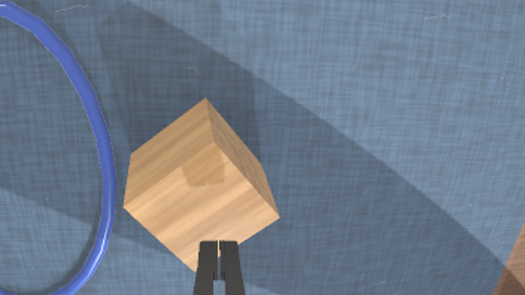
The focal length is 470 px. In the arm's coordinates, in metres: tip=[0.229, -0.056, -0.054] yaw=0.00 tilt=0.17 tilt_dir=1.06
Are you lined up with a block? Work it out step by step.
Block: at (199, 185)
Spot straight below the gripper: (215, 221)
Offset right in the image ≈ -0.005 m
Offset up in the image ≈ 0.016 m
Image right, in the arm's axes = (cos(yaw), sin(yaw)) = (cos(0.00), sin(0.00)) = (1.000, 0.000)
Image up, in the arm's axes = (-sin(yaw), cos(yaw)) = (0.000, 1.000)
Move = offset right × image right + offset up × image up = -0.005 × (1.000, 0.000) + 0.016 × (0.000, 1.000) = (-0.005, 0.016) m
Goal = tip + move = (0.229, -0.056) + (-0.005, 0.016) = (0.224, -0.040) m
Distance to move = √((-0.005)² + 0.016²) = 0.017 m
Lined up (within 0.02 m)? 0.017 < 0.02, so yes
